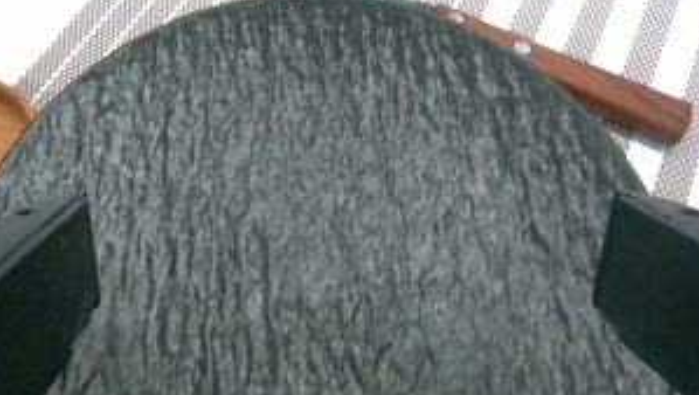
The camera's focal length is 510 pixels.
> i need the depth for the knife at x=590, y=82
7.4 inches.
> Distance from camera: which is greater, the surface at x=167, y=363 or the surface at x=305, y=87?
The surface at x=305, y=87.
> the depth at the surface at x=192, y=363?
5.7 inches.
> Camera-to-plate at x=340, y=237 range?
6.4 inches.
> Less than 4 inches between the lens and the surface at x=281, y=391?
No.
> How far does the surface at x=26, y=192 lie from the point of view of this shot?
5.9 inches.
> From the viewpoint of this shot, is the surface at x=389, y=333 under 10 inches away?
Yes.
